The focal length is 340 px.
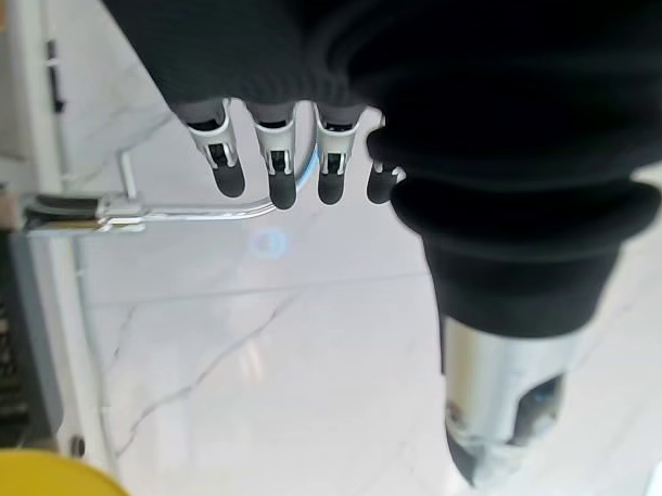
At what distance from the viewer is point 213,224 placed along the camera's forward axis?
19.48 inches

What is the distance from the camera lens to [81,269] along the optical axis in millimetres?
441

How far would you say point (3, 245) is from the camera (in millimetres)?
279

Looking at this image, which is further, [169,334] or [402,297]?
[402,297]

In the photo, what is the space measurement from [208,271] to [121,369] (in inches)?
7.31

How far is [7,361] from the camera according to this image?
295 millimetres

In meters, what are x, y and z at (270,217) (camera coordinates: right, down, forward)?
(-0.095, -0.047, 0.524)

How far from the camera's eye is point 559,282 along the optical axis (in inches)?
1.85

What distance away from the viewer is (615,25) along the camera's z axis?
1.54 inches

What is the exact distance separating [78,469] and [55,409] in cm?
8.9

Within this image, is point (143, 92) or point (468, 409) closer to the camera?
point (468, 409)

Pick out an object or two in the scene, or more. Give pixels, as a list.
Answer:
- yellow plate [46,484]

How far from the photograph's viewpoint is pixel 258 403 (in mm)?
563

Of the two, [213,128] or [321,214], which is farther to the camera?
[321,214]

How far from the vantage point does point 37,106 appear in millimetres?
370

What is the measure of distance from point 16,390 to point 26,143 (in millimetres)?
234

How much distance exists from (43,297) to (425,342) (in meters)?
0.608

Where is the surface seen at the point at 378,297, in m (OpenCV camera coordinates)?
(0.086, 0.093, 0.617)
